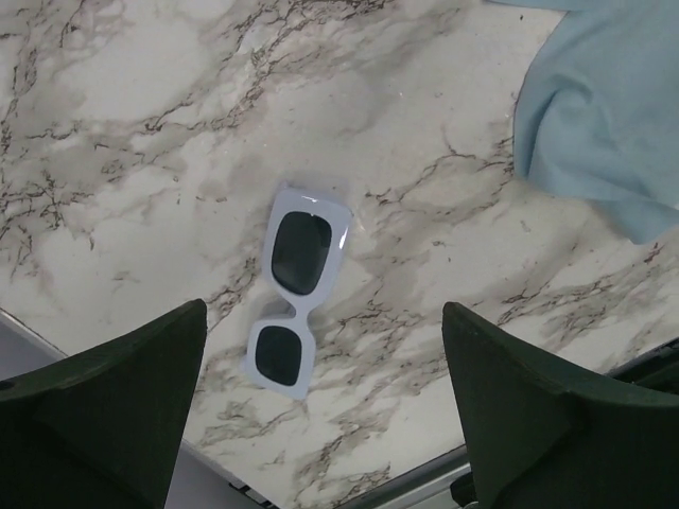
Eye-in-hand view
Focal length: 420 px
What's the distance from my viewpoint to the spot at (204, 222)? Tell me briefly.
Looks like 10.0 in.
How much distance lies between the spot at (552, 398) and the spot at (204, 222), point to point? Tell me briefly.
Looks like 8.8 in.
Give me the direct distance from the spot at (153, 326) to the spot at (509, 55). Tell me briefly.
Somewhere around 8.2 in.
